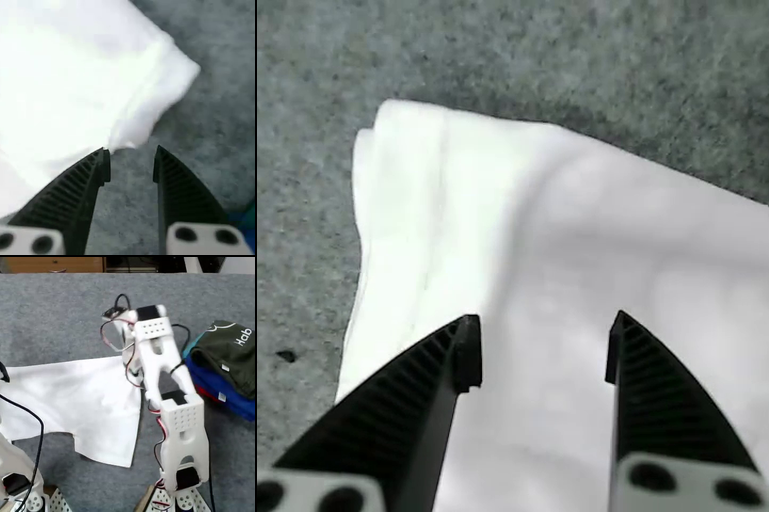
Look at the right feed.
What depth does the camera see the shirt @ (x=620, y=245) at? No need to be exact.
It's roughly 0.15 meters from the lens.
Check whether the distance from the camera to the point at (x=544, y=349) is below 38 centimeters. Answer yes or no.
Yes.
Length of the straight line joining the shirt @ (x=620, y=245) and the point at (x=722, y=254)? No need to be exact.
Approximately 0.03 meters.
